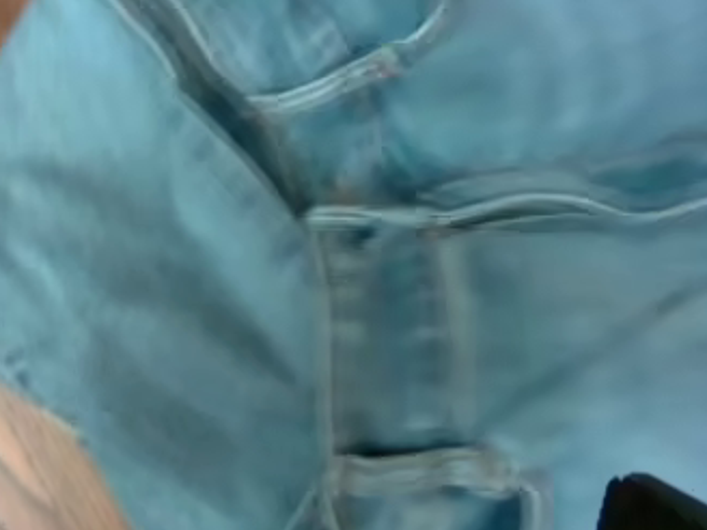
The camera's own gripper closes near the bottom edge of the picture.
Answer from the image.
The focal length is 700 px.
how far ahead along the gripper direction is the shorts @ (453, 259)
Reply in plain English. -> Around 178 millimetres to go.
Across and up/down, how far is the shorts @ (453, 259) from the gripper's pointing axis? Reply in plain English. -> It's 70 millimetres right and 44 millimetres down.
